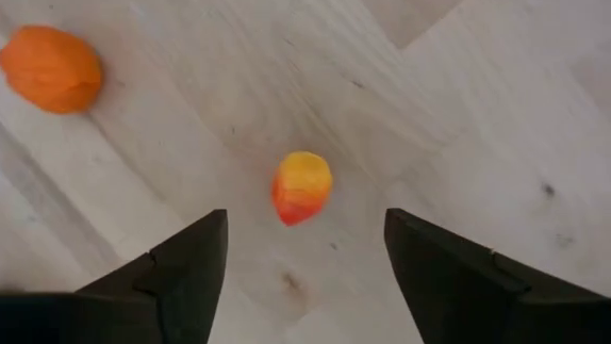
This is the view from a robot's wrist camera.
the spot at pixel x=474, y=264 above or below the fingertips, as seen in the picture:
Below
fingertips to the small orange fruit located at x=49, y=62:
Left: 11 centimetres, then up: 4 centimetres, then forward: 6 centimetres
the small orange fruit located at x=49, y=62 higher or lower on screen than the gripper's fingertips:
Higher
